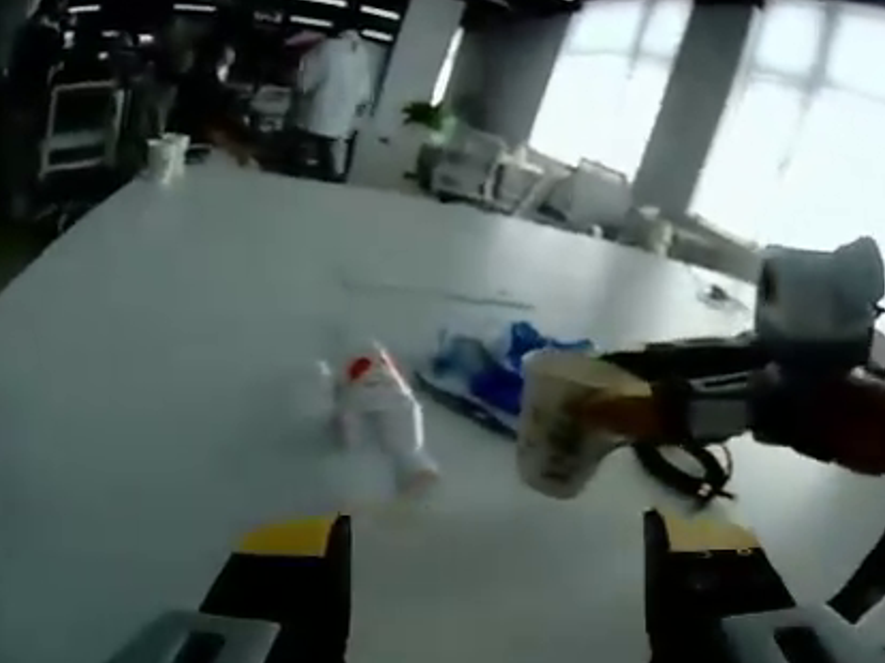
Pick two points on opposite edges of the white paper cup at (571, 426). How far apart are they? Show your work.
True size: about 6.3 cm
Opposite edges: (521, 404), (617, 446)
Size in the image = sqrt((617 - 521)^2 + (446 - 404)^2) = 105 px
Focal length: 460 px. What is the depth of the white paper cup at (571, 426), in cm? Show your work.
Depth = focal length * true size / size in the image = 460 * 6.3 / 105 = 27.6 cm
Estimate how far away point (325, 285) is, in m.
0.553
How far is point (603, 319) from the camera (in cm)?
75.7
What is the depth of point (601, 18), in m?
3.595
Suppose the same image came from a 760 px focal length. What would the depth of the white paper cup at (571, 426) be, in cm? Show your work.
Depth = focal length * true size / size in the image = 760 * 6.3 / 105 = 45.6 cm
